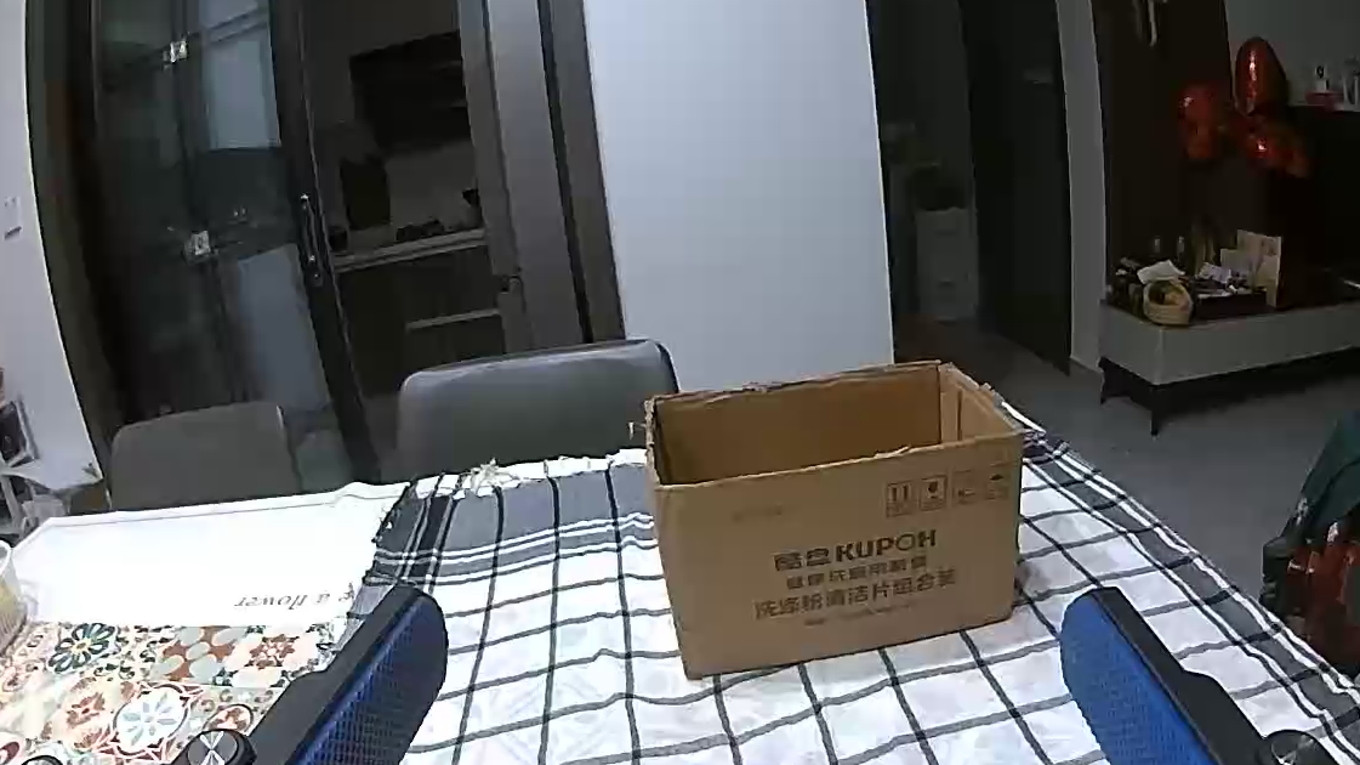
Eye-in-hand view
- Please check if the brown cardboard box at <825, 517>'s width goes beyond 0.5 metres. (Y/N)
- N
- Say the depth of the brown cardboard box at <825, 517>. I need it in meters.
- In camera coordinates, the brown cardboard box at <825, 517> has a depth of 0.444 metres.
